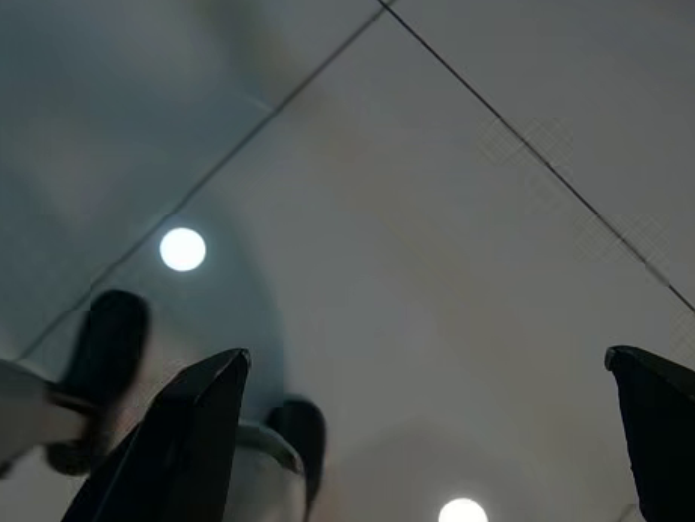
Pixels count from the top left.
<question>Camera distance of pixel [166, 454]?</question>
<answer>About 7.7 centimetres.</answer>
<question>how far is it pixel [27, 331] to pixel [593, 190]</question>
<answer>About 62.3 centimetres.</answer>
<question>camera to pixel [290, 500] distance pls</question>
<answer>About 29.6 centimetres.</answer>
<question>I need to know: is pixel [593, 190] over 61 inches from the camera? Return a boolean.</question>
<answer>False</answer>
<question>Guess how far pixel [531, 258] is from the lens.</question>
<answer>About 63.7 centimetres.</answer>
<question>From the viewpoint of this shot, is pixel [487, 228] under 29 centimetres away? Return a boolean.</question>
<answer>False</answer>
